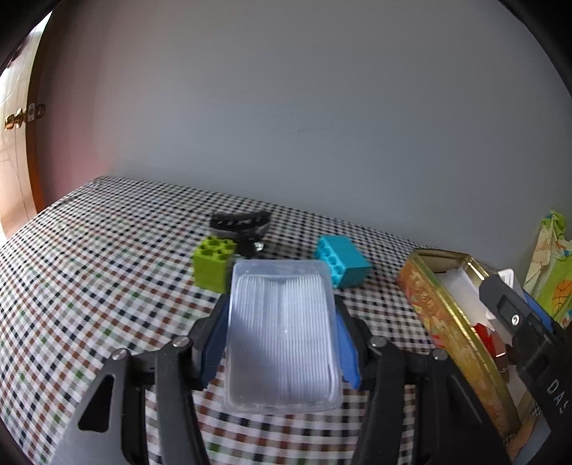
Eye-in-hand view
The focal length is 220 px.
i need the depth for the lime green brick at pixel [213, 263]
No need to be exact. Reply in plain English.
Depth: 18 cm.
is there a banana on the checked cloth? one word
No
Please compute the straight-line distance between pixel [289, 304] and the lime green brick at pixel [213, 263]. No need to be exact. Reply in plain English.
Approximately 9 cm.
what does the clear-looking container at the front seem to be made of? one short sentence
It looks like it's made of translucent plastic.
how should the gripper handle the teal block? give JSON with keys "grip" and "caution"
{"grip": "close the jaws on two opposite sides", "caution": "avoid bumping the items next to it"}
What's the depth of the teal brick at pixel [341, 262] in this frame? No need to be exact. Reply in plain English.
Approximately 23 cm.
